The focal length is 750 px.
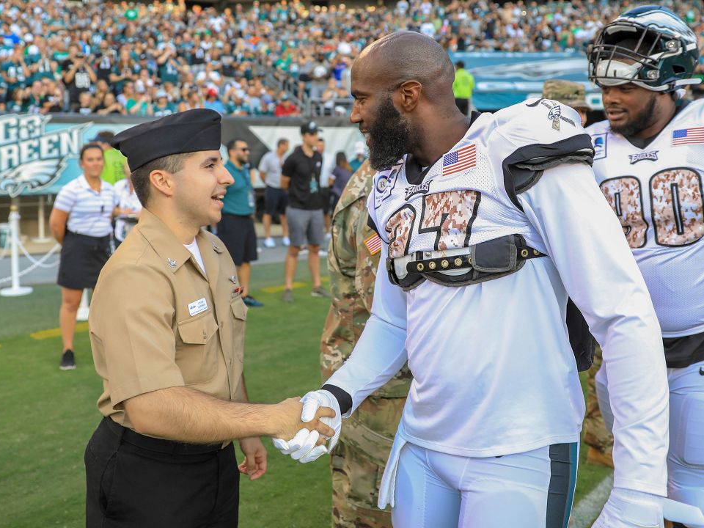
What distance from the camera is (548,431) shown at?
6.53ft

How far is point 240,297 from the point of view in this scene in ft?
9.54

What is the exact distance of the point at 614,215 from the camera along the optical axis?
1.89 metres

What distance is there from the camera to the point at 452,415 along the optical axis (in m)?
2.07

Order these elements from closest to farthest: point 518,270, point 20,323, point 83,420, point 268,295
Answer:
point 518,270
point 83,420
point 20,323
point 268,295

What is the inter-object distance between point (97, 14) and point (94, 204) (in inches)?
746

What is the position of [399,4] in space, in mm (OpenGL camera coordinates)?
(2003, 10946, -31757)

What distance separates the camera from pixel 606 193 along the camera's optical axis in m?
3.13

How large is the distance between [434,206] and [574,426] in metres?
0.72

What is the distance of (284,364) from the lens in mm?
7115

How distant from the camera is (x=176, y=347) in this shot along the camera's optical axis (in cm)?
248

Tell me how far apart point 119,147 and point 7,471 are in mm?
3077

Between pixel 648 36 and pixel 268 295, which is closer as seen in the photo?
pixel 648 36

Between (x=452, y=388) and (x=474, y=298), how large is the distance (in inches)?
10.1

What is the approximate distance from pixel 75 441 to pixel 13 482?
64cm

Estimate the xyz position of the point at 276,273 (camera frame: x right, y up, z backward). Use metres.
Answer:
(-1.19, -0.14, -11.82)

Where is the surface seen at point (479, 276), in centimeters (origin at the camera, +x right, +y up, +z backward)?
(34, -3, -200)

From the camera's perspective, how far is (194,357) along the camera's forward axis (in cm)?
253

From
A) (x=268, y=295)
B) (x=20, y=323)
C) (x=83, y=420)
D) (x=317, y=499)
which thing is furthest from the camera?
(x=268, y=295)

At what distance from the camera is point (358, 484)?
325 cm

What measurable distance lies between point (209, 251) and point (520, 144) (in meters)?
1.34

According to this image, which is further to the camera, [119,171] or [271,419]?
[119,171]
